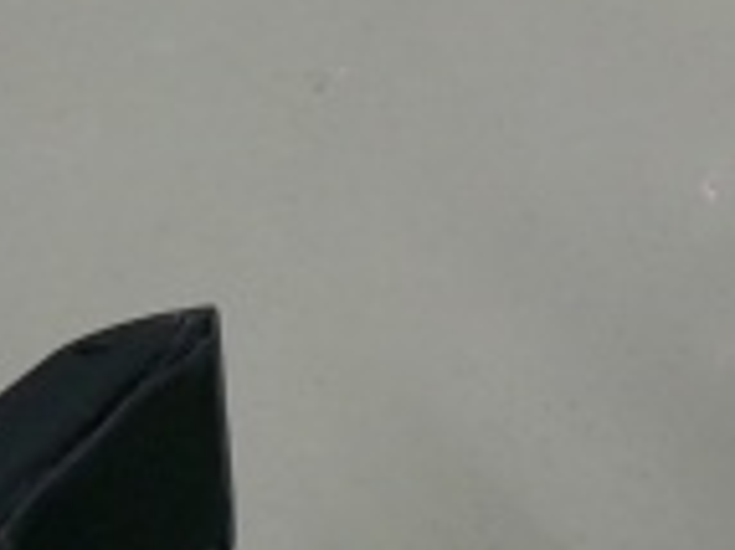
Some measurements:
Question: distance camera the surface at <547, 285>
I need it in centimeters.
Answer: 17

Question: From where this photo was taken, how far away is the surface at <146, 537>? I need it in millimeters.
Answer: 80

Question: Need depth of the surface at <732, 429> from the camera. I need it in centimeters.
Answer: 15

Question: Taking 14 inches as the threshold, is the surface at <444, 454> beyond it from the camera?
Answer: no

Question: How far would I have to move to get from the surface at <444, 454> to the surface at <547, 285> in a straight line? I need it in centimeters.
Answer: 3

